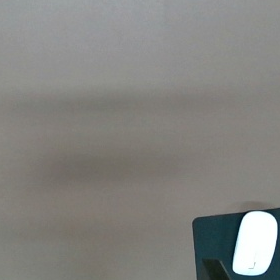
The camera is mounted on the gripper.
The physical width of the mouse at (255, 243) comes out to 62 mm.
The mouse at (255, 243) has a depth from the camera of 592 mm.
